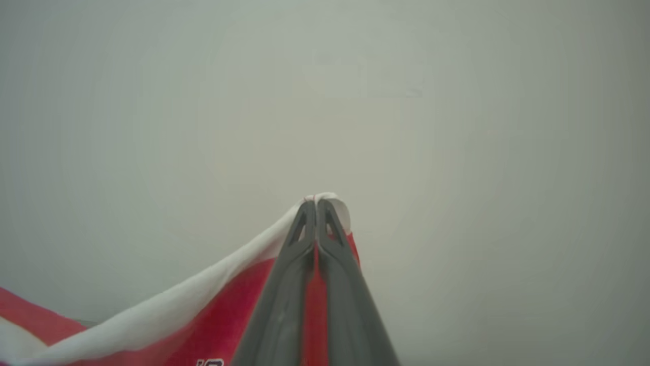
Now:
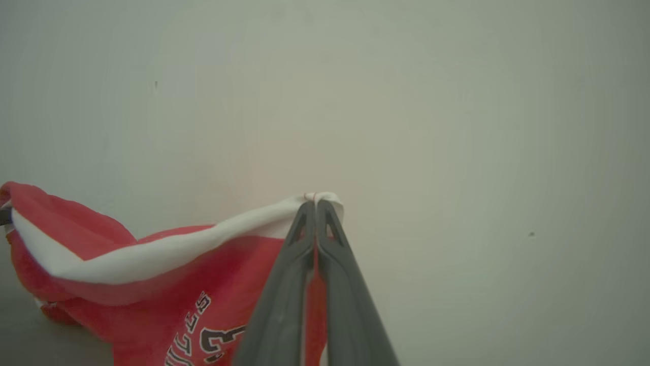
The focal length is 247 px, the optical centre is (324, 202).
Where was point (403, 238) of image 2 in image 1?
[389, 281]
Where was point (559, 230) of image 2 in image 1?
[485, 252]
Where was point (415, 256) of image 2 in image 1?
[400, 290]
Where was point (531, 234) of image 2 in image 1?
[468, 259]
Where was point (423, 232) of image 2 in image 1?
[400, 274]
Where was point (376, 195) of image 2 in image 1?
[364, 259]
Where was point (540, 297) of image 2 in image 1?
[489, 297]
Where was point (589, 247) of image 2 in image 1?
[510, 258]
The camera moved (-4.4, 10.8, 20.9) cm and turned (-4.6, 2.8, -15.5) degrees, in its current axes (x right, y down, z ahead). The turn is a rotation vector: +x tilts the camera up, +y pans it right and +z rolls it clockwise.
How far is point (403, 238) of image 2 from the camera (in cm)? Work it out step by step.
Same point in image 1: (389, 281)
Lens distortion: small
Without the rotation = (389, 281) rotated by (4.6, -2.8, 15.5) degrees = (355, 272)
Disparity in x = 355 - 403 = -48 px
Pixels from centre = 355 - 324 = 31 px
Depth = (focal length * move right - pixels from centre * move ahead) / disparity = (247 * (-4.4) - 31 * 20.9) / (-48) = (-1086.8 - 647.9) / (-48) = -1734.7 / (-48) = 36.1 cm
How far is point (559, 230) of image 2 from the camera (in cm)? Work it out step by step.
Same point in image 1: (485, 252)
Lens distortion: too large to triangulate
Depth by eye ≈ 32.3 cm
